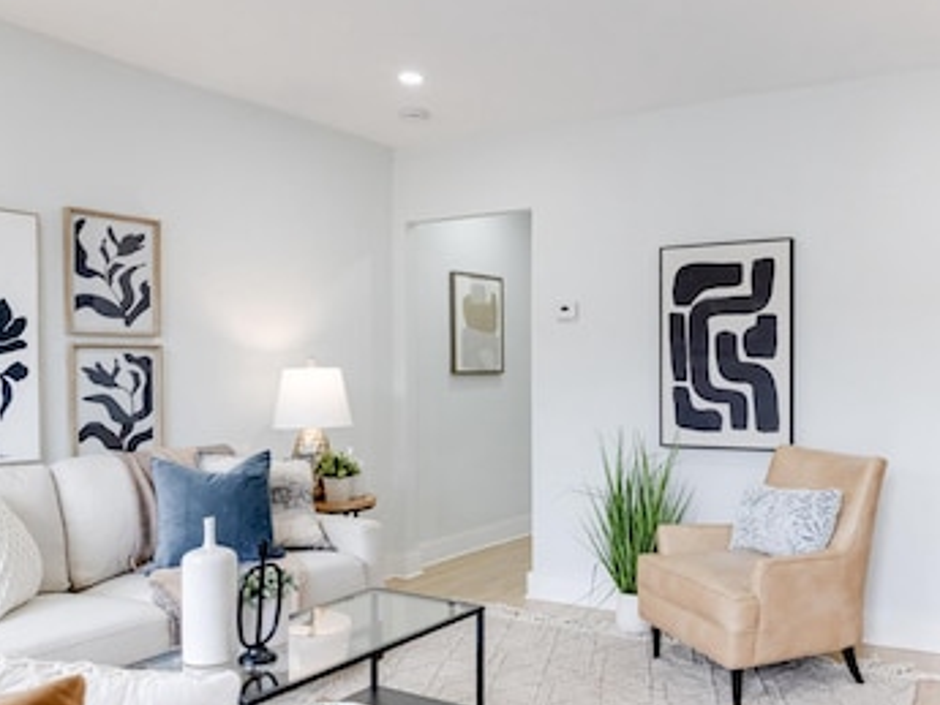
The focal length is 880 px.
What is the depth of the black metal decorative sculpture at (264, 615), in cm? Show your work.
Edges: (270, 542), (249, 672)
Real span ≈ 36.2 cm
Span in the image = √((270 - 249)² + (672 - 542)²) = 132 px
Depth = focal length × real span / span in the image = 880 × 36.2 / 132 = 241.3 cm
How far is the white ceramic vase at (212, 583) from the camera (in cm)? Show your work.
Edges: (210, 516), (208, 668)
Real span ≈ 38.9 cm
Span in the image = √((210 - 208)² + (668 - 516)²) = 152 px
Depth = focal length × real span / span in the image = 880 × 38.9 / 152 = 225.2 cm
